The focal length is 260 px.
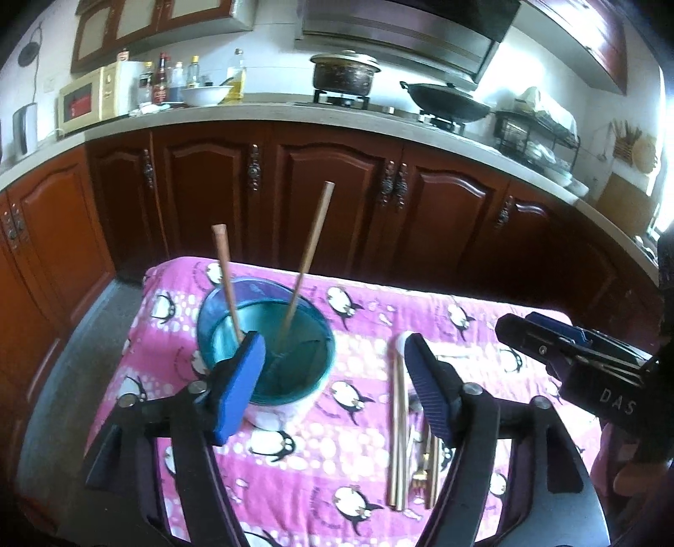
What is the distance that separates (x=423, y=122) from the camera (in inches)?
31.57

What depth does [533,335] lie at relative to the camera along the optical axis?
0.11m

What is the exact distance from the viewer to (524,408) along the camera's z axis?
64 mm

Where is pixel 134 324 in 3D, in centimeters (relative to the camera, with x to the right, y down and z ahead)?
(-33.2, 8.2, 33.5)

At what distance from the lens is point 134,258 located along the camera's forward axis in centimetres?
91.0

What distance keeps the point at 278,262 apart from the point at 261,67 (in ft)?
3.13

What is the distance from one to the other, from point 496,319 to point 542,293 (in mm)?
839

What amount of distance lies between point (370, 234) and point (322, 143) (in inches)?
13.10

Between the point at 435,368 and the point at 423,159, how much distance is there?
73.1 cm

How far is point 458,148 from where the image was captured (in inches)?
24.74

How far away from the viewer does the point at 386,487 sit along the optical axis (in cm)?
20.9

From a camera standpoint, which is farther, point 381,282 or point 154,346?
point 381,282

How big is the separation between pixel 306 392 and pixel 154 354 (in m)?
0.24

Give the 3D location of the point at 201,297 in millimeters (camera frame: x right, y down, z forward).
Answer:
(-199, 33, 355)

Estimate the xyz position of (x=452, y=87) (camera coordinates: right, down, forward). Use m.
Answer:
(0.460, -0.726, 0.730)

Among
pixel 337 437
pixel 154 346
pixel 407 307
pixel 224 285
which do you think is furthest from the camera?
pixel 407 307

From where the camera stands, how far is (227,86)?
2.019 ft

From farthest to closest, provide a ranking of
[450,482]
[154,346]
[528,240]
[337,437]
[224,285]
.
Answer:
[528,240] → [154,346] → [337,437] → [224,285] → [450,482]

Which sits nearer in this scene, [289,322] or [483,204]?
[289,322]

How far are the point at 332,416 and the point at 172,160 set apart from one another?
0.85m

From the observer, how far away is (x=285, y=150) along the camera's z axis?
67.4 centimetres

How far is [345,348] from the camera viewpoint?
0.36 meters

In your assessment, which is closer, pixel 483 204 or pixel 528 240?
pixel 483 204
